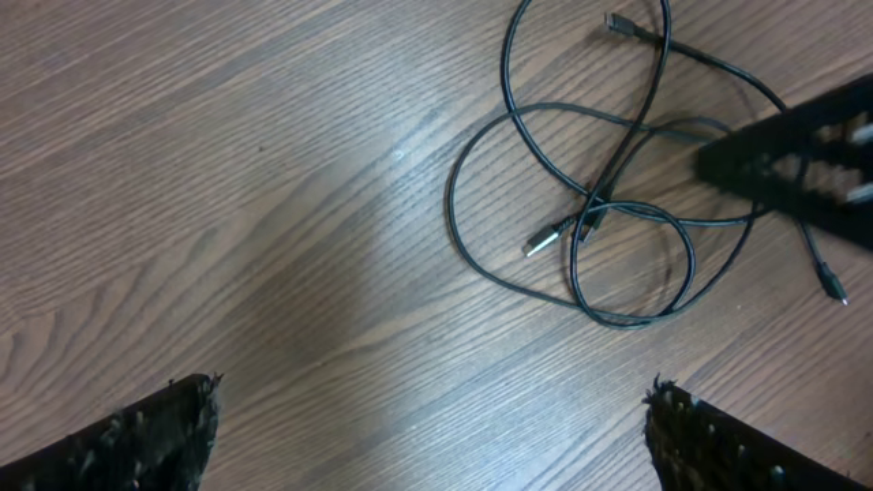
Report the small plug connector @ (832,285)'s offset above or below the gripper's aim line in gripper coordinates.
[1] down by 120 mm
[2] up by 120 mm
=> [1] down by 120 mm
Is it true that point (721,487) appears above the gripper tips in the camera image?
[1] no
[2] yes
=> [1] no
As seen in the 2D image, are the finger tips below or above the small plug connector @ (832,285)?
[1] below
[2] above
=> [1] below
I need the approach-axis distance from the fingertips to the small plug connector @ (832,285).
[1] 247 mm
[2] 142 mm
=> [1] 247 mm
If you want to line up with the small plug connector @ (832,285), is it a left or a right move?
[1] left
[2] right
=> [2] right
